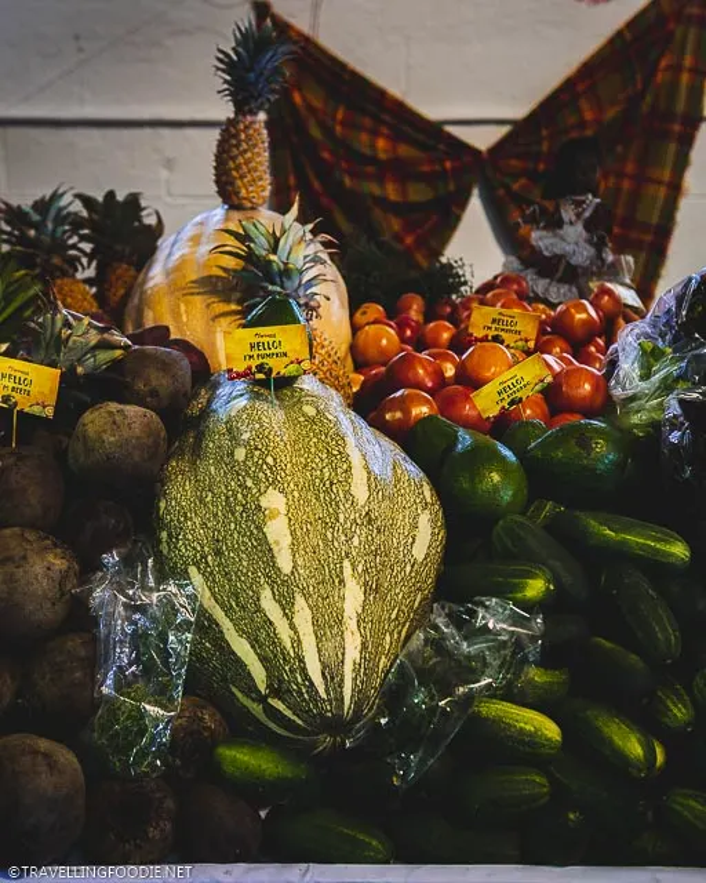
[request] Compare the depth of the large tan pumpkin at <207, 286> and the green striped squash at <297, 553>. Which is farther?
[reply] large tan pumpkin
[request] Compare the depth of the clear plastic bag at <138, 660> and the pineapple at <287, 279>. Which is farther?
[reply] pineapple
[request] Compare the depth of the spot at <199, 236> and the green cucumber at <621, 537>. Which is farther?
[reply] spot at <199, 236>
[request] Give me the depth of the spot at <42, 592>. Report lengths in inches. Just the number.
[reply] 48.7
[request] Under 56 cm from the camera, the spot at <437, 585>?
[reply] No.
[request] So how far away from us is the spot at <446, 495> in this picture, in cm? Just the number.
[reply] 142.3
